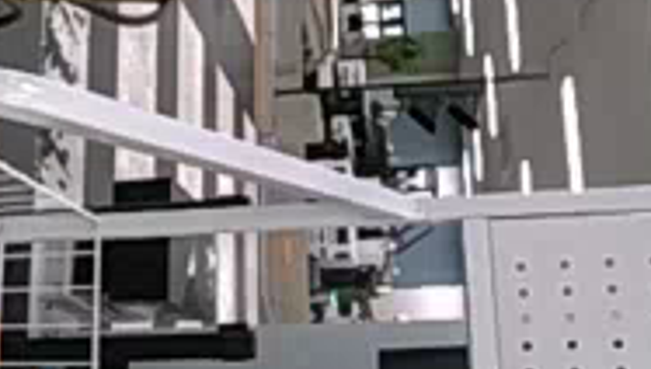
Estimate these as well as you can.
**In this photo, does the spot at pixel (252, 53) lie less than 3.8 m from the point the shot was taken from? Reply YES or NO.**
NO

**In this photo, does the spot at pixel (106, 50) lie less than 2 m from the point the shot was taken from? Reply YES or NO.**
NO

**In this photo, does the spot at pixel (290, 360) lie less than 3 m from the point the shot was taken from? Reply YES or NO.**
YES

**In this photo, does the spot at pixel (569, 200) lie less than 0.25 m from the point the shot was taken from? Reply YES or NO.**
NO

